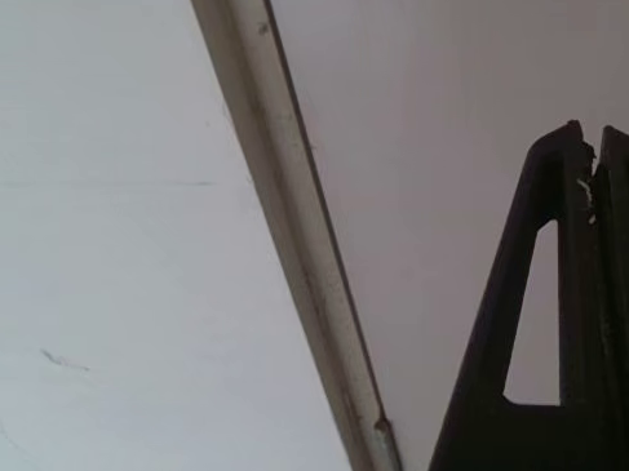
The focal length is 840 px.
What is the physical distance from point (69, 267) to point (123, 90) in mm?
190

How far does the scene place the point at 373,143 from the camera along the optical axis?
578 millimetres

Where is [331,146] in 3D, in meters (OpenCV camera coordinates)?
(0.013, -0.062, 0.589)

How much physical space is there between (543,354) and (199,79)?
1.194 feet

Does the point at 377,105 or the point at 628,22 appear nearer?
the point at 628,22

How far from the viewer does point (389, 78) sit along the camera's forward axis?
537 mm

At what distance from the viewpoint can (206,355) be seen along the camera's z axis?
2.423 feet

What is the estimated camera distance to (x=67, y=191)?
2.081 feet

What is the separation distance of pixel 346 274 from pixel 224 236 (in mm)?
104

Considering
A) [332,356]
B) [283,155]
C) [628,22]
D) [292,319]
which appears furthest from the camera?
[332,356]

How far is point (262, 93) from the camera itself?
57.2cm

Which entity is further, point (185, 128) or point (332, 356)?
point (332, 356)

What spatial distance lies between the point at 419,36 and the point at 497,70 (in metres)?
0.053

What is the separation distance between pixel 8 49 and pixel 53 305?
0.246m

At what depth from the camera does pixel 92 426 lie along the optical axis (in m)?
0.860

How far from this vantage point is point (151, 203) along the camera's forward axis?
623 millimetres

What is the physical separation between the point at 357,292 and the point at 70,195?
0.220 meters

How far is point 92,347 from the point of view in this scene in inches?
30.14

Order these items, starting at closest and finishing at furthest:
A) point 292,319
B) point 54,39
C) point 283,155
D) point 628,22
point 628,22 < point 54,39 < point 283,155 < point 292,319

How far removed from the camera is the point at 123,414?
0.834 metres

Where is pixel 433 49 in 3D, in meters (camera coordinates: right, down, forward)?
(0.073, -0.116, 0.514)

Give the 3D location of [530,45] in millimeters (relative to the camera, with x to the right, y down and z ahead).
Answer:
(131, -117, 495)

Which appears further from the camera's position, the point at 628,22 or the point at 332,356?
the point at 332,356
